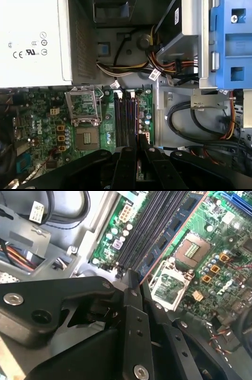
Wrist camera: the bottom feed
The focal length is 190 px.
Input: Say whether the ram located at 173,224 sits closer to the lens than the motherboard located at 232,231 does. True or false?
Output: True.
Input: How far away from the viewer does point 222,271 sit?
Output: 0.273 m, roughly.
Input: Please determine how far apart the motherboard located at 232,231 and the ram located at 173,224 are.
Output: About 0.150 m, straight-line.
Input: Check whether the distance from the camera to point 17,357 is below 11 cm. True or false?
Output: True.
